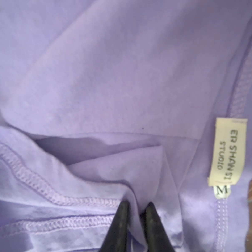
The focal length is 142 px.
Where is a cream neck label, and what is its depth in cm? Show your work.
Pixel: (227, 152)
Edge pixels: (222, 199), (233, 117)
Size in the image = √((233 − 222)² + (199 − 117)²) = 83 px
Physical size ≈ 5.0 cm
Depth = focal length × physical size / size in the image = 142 × 5.0 / 83 = 8.6 cm
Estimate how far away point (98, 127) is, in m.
0.081
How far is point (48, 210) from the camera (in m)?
0.097
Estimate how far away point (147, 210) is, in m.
0.082
